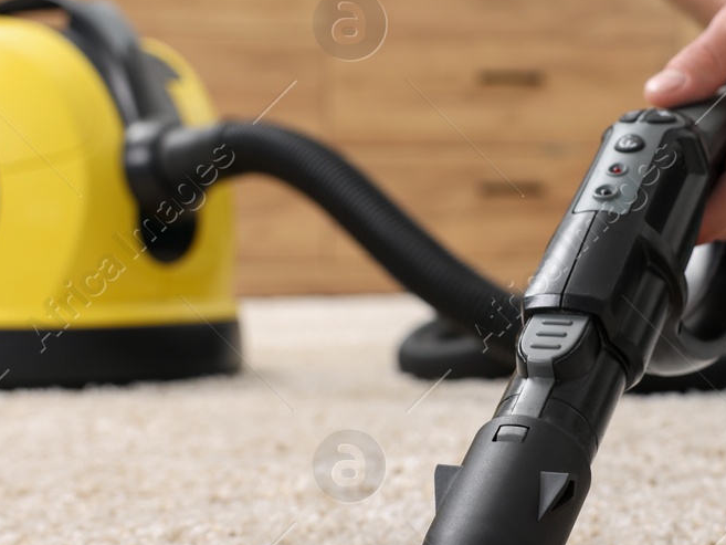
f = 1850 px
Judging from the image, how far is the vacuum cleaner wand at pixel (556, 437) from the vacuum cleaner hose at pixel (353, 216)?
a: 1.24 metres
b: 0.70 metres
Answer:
b: 0.70 metres
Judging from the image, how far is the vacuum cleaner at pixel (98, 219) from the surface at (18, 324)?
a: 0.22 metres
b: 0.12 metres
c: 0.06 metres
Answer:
b: 0.12 metres
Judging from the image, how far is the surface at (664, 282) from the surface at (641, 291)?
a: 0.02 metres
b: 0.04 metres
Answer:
a: 0.02 metres
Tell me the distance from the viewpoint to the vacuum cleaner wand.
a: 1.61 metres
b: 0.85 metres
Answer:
b: 0.85 metres
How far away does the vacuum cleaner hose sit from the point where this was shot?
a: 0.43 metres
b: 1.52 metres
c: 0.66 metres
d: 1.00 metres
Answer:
b: 1.52 metres
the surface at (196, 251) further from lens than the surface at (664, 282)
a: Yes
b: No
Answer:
a: Yes
